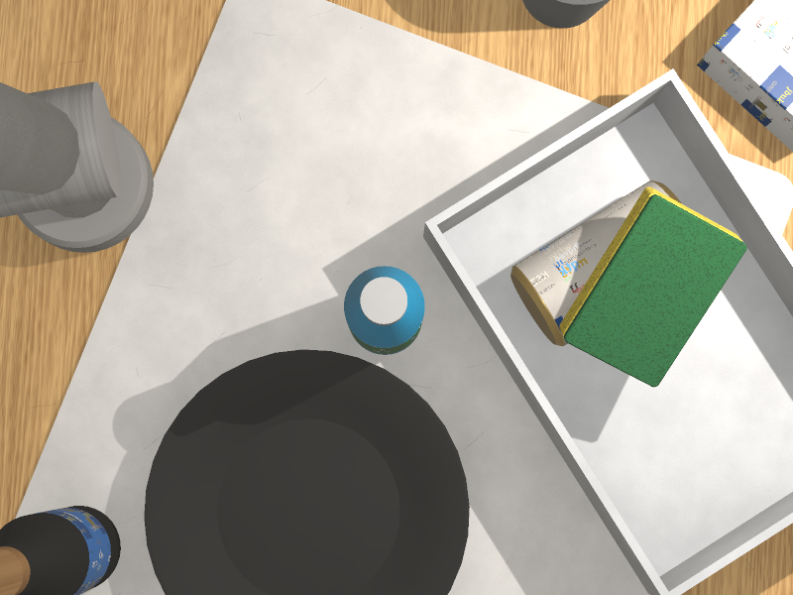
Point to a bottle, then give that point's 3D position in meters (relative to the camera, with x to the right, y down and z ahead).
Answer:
(384, 309), at (-0.008, 0.008, 0.993)

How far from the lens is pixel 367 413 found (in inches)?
43.87

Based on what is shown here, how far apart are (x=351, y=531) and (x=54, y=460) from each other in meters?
0.218

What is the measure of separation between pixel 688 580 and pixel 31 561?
1.400 feet

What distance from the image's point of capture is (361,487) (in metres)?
1.115

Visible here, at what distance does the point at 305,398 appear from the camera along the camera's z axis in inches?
43.92

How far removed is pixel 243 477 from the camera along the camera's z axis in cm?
111.5

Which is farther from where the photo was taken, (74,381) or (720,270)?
(74,381)

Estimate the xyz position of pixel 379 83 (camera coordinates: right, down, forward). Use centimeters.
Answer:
(-1.3, -15.6, 114.6)

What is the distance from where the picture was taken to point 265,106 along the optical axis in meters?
1.144

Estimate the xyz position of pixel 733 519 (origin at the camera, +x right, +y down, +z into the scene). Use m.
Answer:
(0.239, 0.157, 1.114)

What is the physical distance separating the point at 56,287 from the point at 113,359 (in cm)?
6.8

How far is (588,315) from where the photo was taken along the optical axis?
103.9 cm

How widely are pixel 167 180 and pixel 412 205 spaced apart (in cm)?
17.9

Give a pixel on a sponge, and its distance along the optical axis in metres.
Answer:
[651,287], 1.035 metres

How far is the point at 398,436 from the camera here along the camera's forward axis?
1.112 metres

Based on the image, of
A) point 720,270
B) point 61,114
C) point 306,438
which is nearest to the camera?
point 61,114

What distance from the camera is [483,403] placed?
1.125 m

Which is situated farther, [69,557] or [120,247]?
[120,247]
